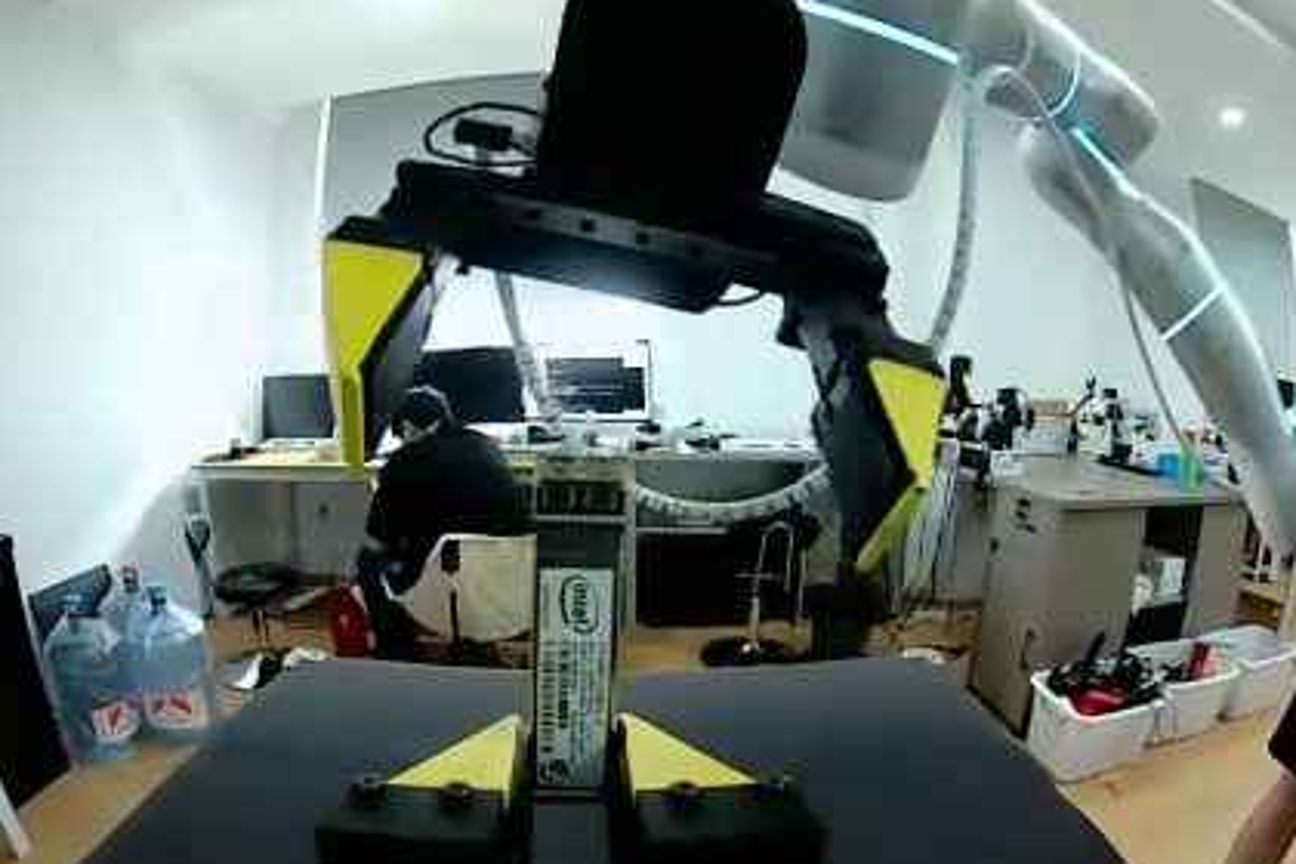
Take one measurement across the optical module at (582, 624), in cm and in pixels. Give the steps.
Actual size ≈ 1.5 cm
Opposite edges: (535, 623), (618, 625)
Size in the image = √((618 - 535)² + (625 - 623)²) = 83 px
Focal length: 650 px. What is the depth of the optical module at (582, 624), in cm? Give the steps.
Depth = focal length · actual size / size in the image = 650 · 1.5 / 83 = 11.7 cm
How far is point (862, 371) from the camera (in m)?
0.118
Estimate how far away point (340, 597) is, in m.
2.325
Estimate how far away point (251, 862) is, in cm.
33.0
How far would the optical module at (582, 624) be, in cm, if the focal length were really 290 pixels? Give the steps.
Depth = focal length · actual size / size in the image = 290 · 1.5 / 83 = 5.2 cm
